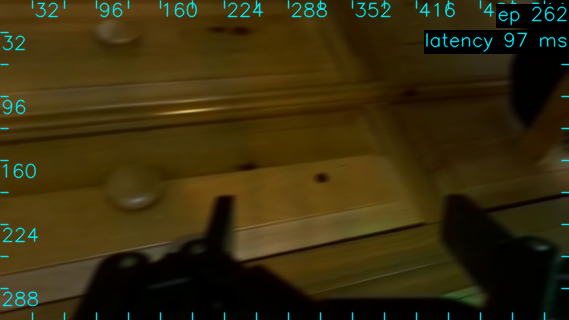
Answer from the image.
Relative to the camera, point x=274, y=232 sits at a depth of 340 millimeters.
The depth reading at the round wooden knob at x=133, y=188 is 317 millimeters.
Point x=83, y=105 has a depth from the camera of 366 millimeters.
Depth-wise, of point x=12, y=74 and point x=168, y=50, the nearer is point x=12, y=74.
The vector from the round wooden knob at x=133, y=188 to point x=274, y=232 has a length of 125 millimeters.
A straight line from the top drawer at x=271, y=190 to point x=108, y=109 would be 174 millimeters long.
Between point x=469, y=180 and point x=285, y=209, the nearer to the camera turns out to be point x=285, y=209.
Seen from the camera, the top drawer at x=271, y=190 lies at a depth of 365 millimeters.
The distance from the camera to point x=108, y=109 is 366 millimeters.
